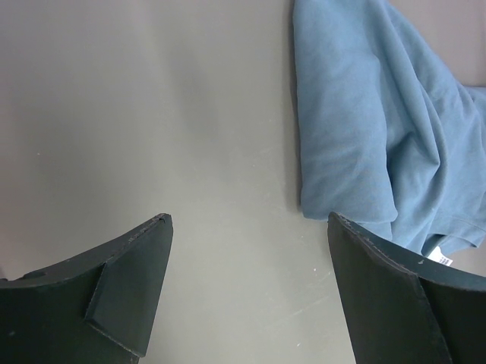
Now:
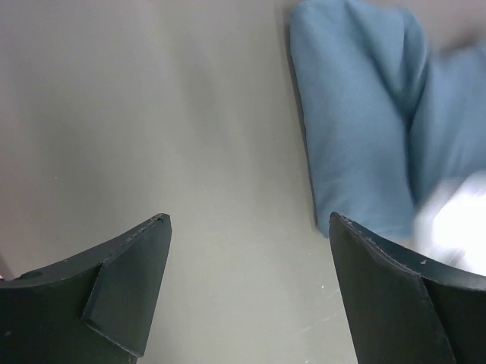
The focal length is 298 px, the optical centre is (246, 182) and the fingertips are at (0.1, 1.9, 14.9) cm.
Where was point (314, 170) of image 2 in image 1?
[303, 158]
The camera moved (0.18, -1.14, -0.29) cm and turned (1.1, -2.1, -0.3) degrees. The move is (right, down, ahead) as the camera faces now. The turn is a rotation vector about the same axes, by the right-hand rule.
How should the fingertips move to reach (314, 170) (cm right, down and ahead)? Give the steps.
In image 1: (303, 158)
Lens distortion: small
With the camera's turn undone = (303, 158) rotated by (-1.1, 2.1, 0.3) degrees = (314, 164)
Shift in y = 164 − 170 = -6 px, too small to triangulate
Depth ≈ 29.5 cm
Right of the camera = (x − centre x) × depth / focal length = (314 − 246) × 29.5 / 298 = 6.7 cm
Down from the camera = (y − centre y) × depth / focal length = (170 − 182) × 29.5 / 298 = -1.2 cm
Offset = (right, down, depth) − fingertips = (6.7, -1.2, 29.5) − (0.1, 1.9, 14.9) = (6.6, -3.1, 14.6) cm
Would the fingertips close on that exact spot? no
